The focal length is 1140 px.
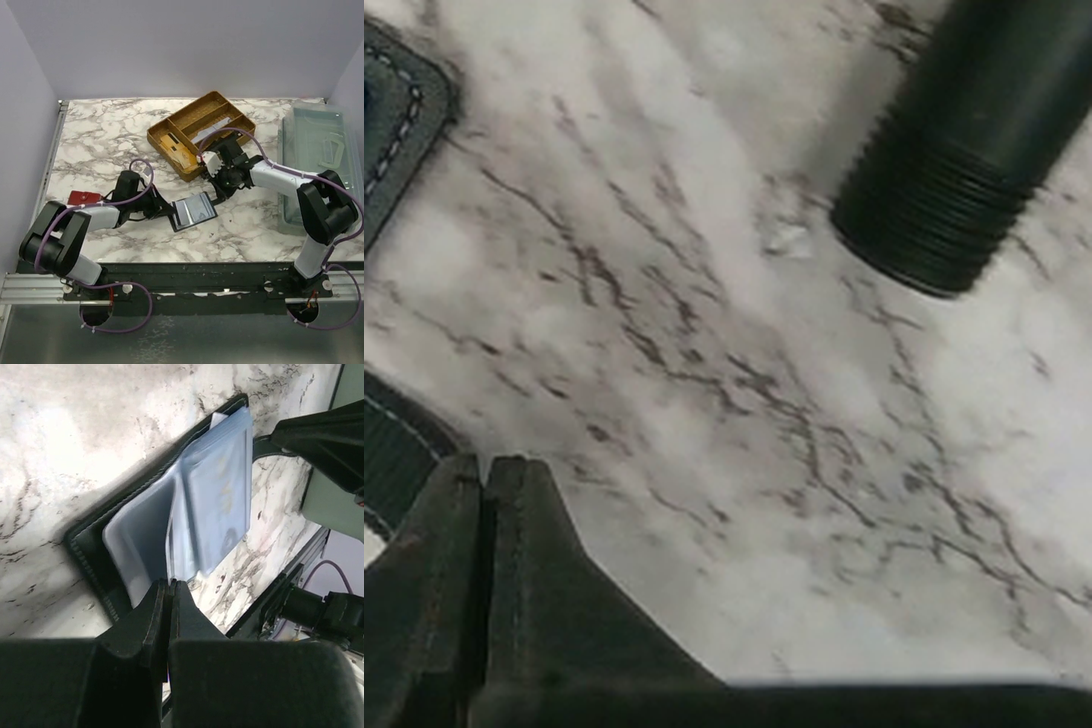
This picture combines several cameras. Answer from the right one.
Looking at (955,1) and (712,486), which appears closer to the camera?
(955,1)

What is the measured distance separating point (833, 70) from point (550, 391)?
0.056 metres

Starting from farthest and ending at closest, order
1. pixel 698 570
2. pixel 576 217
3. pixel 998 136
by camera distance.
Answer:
pixel 698 570
pixel 576 217
pixel 998 136

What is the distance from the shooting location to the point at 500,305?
151mm

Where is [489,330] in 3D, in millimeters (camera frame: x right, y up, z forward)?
(-33, 5, 152)

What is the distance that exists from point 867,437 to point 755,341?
22 millimetres

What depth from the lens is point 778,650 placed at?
176 millimetres

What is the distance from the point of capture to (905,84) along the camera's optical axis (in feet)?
0.432

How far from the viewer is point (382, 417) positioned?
15.2 centimetres

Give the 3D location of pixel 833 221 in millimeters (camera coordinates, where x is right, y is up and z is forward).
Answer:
(12, 17, 138)

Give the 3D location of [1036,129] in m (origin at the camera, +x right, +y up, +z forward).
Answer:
(0.032, 0.025, 0.125)

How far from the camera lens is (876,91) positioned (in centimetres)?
14.4

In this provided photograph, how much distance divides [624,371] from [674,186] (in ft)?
0.087

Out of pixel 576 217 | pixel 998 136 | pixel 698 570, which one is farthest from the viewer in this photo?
pixel 698 570

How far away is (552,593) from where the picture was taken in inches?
3.81

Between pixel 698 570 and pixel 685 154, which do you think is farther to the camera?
pixel 698 570

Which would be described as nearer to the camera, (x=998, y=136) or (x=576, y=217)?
(x=998, y=136)

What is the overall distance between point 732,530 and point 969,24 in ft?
0.255

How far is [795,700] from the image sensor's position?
0.113 ft

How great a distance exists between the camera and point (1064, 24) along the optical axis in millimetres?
120

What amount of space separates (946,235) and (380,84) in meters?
0.069

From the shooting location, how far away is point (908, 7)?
140 mm
